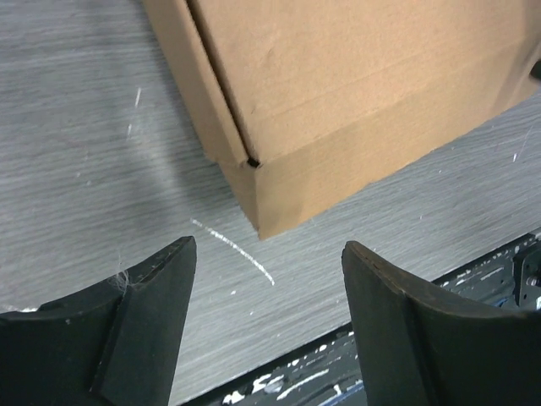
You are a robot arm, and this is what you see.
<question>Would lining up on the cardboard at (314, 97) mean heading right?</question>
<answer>Yes</answer>
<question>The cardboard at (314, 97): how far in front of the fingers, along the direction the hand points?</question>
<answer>1.9 in or so.</answer>
